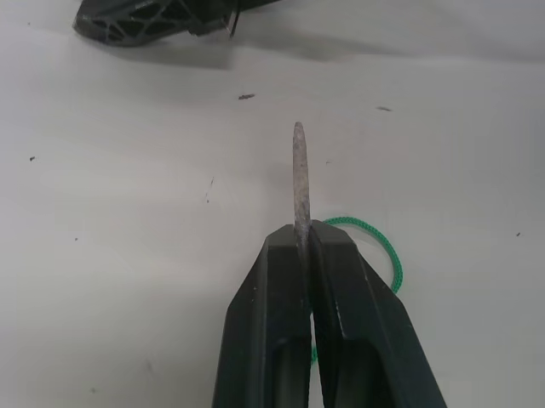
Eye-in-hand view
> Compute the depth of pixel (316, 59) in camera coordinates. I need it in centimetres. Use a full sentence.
Along the camera's viewing axis, pixel (316, 59) is 17.9 centimetres out.
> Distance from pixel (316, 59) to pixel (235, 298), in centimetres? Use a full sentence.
The distance from pixel (235, 298) to pixel (316, 59) is 15.0 centimetres.
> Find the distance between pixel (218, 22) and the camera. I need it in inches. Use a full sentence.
The camera is separated from pixel (218, 22) by 5.7 inches.
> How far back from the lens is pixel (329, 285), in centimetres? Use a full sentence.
From the lens, pixel (329, 285) is about 6.6 centimetres away.
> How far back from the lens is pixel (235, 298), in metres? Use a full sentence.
Pixel (235, 298) has a depth from the camera of 0.069 metres.
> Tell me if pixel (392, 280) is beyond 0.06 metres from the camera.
Yes.
